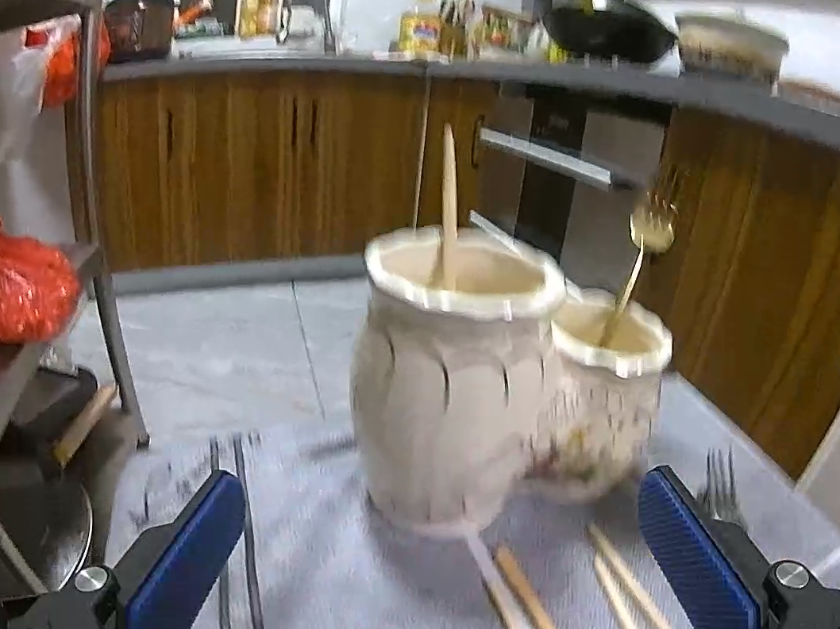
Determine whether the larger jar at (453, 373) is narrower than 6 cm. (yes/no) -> no
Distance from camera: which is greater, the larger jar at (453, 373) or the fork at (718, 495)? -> the fork
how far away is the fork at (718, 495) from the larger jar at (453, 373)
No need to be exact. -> 22 cm
